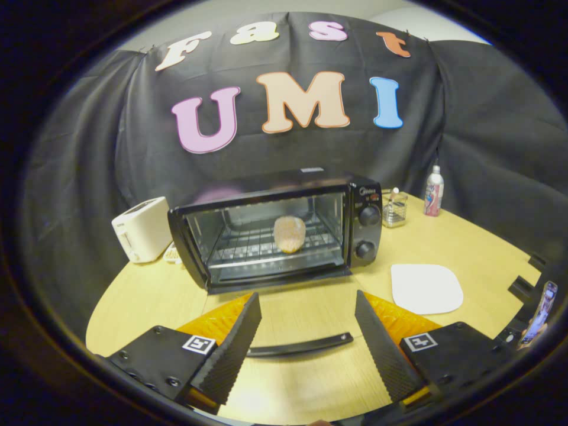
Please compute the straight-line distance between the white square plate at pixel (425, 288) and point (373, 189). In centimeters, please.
~22.4 cm

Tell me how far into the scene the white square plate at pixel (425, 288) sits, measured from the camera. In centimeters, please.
~24.7 cm

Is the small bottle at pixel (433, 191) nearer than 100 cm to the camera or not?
yes

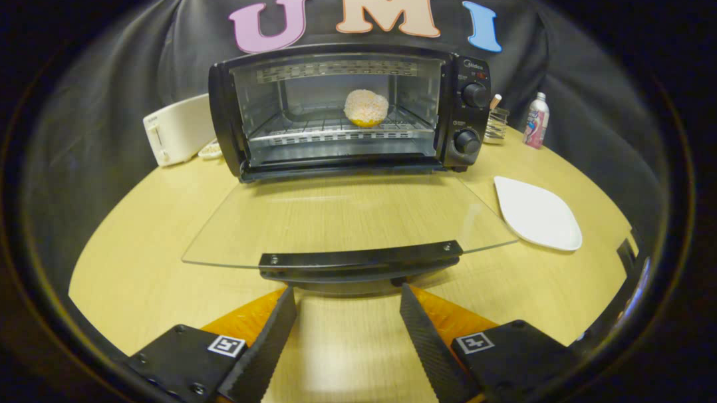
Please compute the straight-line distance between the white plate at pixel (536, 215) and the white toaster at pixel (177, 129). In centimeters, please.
~69.0 cm

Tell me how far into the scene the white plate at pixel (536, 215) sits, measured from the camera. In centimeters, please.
~21.6 cm

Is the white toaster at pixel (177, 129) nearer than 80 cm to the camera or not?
yes

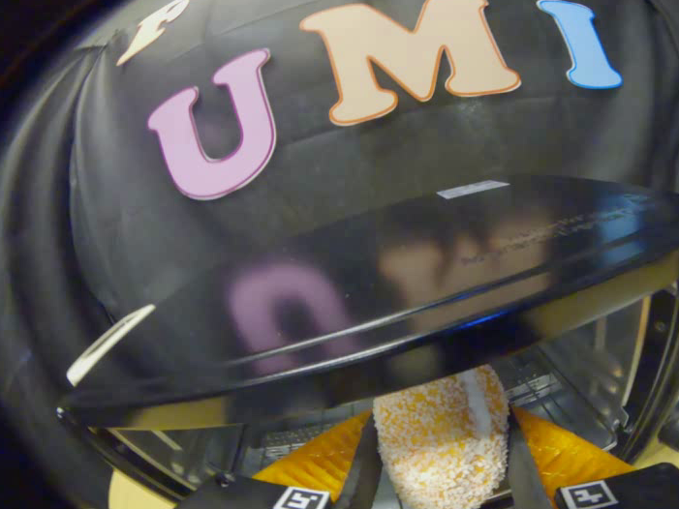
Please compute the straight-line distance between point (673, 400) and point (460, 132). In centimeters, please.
~55.7 cm

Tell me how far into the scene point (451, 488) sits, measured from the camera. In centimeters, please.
~8.1 cm

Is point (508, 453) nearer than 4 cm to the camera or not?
no

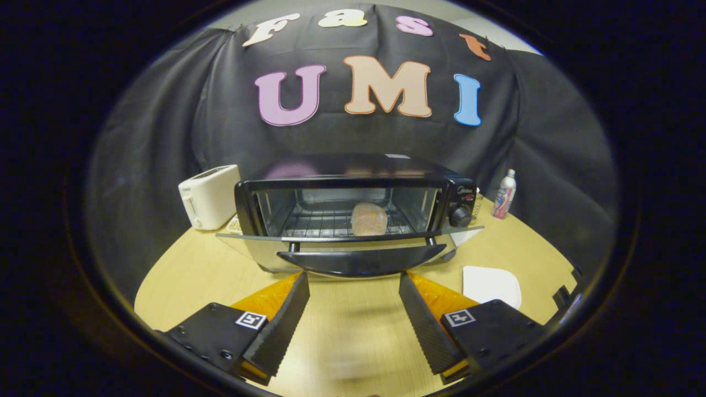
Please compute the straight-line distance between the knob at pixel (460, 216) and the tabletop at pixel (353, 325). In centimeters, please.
~23.7 cm

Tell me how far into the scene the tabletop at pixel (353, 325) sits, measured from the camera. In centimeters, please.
~19.8 cm

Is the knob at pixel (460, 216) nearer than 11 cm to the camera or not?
no

